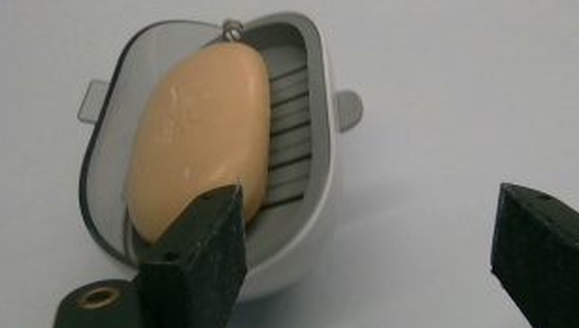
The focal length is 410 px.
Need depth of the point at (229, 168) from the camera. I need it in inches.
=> 4.9 in
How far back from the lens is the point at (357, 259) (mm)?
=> 172 mm
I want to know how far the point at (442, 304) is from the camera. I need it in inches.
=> 6.3 in
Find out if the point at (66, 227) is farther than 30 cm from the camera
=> no
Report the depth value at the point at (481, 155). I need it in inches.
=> 8.2 in
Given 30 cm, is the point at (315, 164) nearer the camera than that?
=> yes
